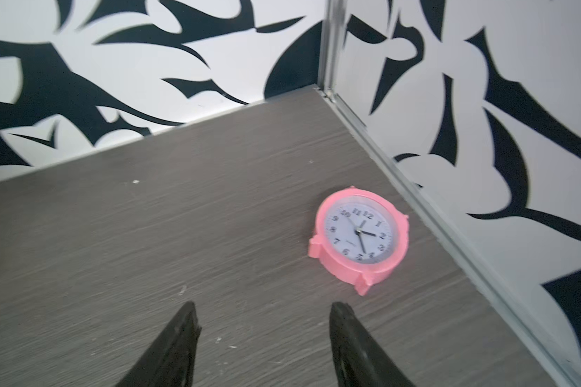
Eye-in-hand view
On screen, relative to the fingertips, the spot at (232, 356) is lower.
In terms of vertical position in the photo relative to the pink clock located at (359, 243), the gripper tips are further down.
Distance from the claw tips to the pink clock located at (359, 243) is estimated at 205 millimeters.
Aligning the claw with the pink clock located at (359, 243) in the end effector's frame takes 101 millimeters right and 96 millimeters down.
